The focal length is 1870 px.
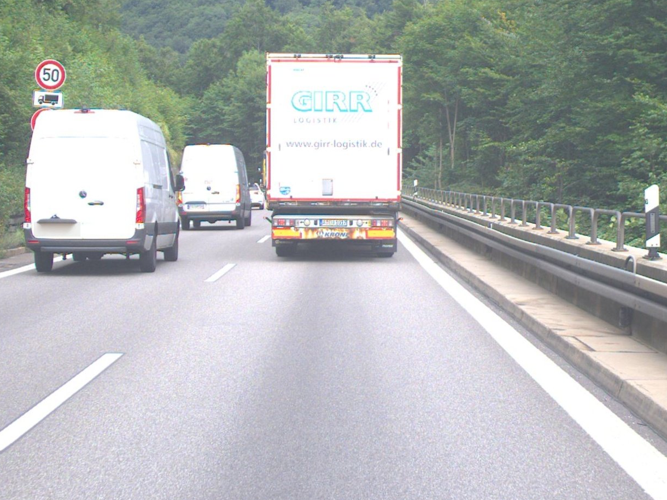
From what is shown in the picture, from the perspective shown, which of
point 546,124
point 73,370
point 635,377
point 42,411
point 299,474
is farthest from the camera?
point 546,124

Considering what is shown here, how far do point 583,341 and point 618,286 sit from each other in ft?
6.74

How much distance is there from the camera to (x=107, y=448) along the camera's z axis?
36.2 ft

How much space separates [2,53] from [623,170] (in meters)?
25.8

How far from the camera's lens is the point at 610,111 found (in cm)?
5824

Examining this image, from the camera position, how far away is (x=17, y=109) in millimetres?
47729

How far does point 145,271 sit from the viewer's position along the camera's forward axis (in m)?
28.6

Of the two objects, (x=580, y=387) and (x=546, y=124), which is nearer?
(x=580, y=387)

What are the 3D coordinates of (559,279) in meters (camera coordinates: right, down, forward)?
(3.01, 0.39, 24.95)

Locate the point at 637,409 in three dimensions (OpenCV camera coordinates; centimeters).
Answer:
(210, 110, 1295)

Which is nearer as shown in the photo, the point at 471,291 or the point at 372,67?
the point at 471,291

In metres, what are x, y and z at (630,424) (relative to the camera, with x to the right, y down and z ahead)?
(1.92, 1.12, 12.14)

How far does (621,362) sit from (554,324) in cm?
408

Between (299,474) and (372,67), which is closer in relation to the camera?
(299,474)

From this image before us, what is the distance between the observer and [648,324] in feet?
55.9

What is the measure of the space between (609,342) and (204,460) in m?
6.94

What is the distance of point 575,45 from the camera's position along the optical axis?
67.4 meters

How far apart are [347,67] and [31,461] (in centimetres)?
2440

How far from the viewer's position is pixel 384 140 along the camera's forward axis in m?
34.4

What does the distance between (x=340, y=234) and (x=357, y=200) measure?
728 mm

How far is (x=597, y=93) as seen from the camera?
58438mm

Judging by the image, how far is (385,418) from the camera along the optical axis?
12.5 meters

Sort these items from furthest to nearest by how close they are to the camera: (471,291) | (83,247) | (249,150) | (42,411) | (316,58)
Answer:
(249,150), (316,58), (83,247), (471,291), (42,411)
